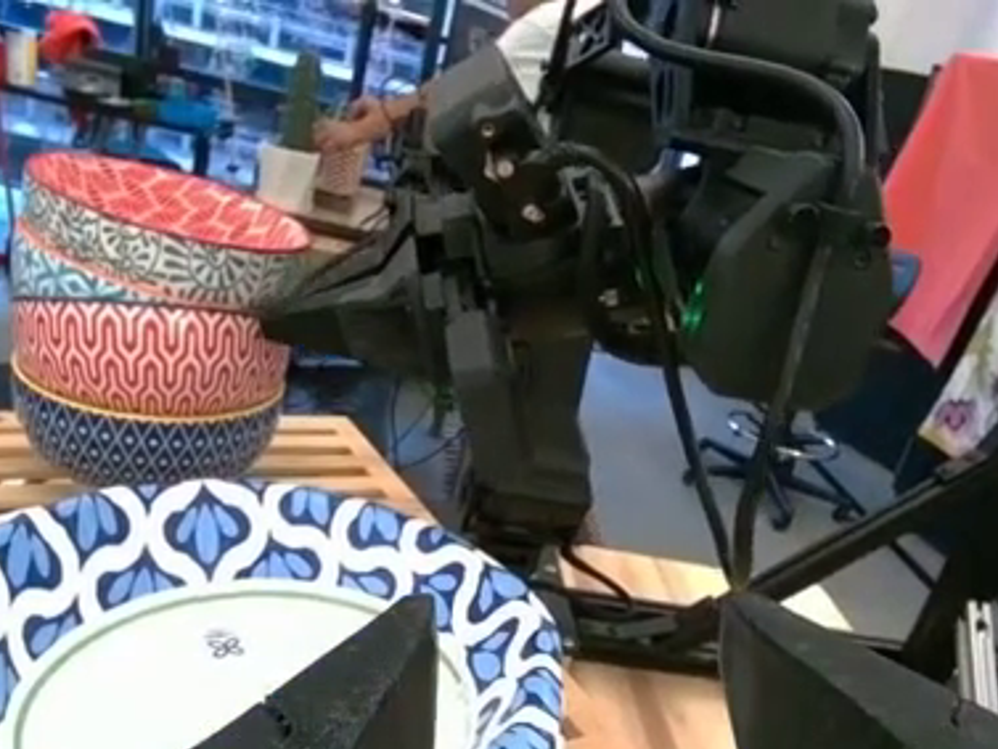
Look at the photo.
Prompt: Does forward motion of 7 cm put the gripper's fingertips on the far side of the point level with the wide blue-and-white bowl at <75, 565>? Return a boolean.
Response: false

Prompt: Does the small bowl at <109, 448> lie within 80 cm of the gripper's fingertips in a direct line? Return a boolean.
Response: true

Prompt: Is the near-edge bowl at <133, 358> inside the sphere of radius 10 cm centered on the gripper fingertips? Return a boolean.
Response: false

